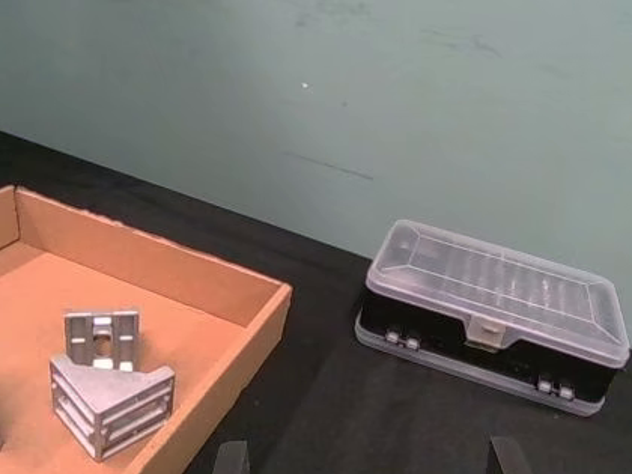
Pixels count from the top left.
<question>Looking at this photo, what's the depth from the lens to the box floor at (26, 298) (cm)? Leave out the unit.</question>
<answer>35.0</answer>
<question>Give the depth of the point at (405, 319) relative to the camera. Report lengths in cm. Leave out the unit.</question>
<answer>35.2</answer>
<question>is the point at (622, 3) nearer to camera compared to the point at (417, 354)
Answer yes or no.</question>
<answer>No</answer>
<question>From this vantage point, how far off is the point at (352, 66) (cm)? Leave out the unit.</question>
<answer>68.0</answer>
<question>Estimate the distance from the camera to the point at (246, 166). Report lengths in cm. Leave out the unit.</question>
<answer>79.1</answer>
